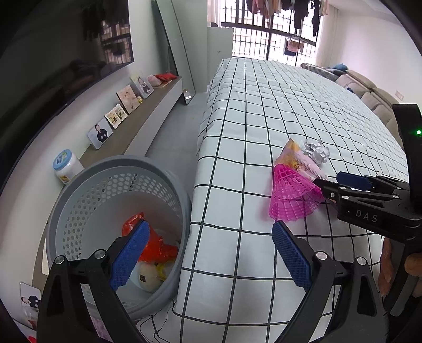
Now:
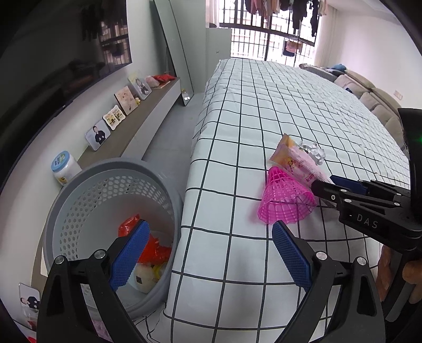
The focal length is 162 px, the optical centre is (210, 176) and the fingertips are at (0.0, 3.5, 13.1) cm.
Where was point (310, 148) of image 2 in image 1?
[314, 146]
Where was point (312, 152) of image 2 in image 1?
[317, 150]
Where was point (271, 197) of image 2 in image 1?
[279, 194]
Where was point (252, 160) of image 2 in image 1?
[259, 158]
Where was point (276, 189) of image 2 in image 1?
[284, 186]
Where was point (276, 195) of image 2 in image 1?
[284, 192]
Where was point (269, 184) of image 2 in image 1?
[276, 182]
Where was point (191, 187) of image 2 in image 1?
[199, 184]
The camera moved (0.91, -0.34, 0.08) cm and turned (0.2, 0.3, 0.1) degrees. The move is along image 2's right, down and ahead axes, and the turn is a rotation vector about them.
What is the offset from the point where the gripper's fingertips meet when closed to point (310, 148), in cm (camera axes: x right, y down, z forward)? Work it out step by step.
Same point in image 1: (314, 146)
Lens distortion: too large to triangulate
Estimated depth ~ 20.3 cm
Right of the camera ~ 14.6 cm
Down from the camera ~ -4.1 cm
Offset = (right, down, depth) - fingertips = (14.6, -4.1, 20.3) - (0.0, 3.5, 13.1) = (14.6, -7.6, 7.2) cm
Would closing now pinch that exact spot? no
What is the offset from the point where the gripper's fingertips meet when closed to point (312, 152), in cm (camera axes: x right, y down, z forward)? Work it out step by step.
Same point in image 1: (317, 150)
Lens distortion: too large to triangulate
Estimated depth ~ 19.8 cm
Right of the camera ~ 14.7 cm
Down from the camera ~ -3.4 cm
Offset = (right, down, depth) - fingertips = (14.7, -3.4, 19.8) - (0.0, 3.5, 13.1) = (14.7, -6.9, 6.7) cm
Would closing now pinch that exact spot? no
